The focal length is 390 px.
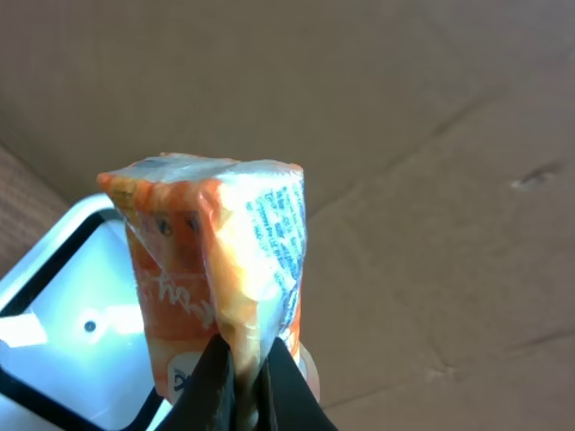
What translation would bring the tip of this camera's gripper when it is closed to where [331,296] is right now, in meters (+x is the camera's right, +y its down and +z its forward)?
(0.035, 0.017, 0.158)

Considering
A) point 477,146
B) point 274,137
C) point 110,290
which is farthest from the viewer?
point 274,137

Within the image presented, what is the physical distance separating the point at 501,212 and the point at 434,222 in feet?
0.100

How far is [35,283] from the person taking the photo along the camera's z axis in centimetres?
14.2

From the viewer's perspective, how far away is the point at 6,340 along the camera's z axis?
131mm

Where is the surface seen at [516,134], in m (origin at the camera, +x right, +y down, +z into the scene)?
(0.099, -0.035, 0.176)

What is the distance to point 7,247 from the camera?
20.8 centimetres

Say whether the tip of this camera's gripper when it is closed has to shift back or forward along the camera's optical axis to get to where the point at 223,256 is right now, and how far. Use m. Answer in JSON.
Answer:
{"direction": "back", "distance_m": 0.019}

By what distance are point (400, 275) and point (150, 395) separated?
5.83 inches

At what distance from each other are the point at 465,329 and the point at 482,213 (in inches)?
3.21

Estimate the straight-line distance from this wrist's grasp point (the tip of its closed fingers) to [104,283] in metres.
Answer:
0.094

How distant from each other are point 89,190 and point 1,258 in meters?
0.069

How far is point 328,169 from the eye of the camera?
20.6 centimetres

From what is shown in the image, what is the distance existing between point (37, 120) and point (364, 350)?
0.263m

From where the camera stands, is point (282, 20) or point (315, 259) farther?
point (315, 259)

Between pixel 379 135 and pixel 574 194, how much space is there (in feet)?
0.296

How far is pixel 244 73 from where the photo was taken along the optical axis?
18.9 centimetres

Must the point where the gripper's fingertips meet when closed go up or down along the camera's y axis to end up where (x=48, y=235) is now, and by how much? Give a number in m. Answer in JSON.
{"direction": "up", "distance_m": 0.026}

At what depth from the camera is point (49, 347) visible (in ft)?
0.456

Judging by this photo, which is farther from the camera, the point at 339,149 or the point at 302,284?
the point at 302,284

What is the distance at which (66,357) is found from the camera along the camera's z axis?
0.141 metres

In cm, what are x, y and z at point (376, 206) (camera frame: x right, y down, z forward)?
(4.7, -0.5, 21.1)

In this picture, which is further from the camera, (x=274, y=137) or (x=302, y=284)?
(x=302, y=284)

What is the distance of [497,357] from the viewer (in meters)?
0.246

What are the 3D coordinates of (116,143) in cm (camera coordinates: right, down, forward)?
(-10.4, -4.4, 22.9)

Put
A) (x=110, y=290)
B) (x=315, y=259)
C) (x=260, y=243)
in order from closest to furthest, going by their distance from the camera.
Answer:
(x=260, y=243)
(x=110, y=290)
(x=315, y=259)

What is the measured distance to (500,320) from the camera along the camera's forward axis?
9.09 inches
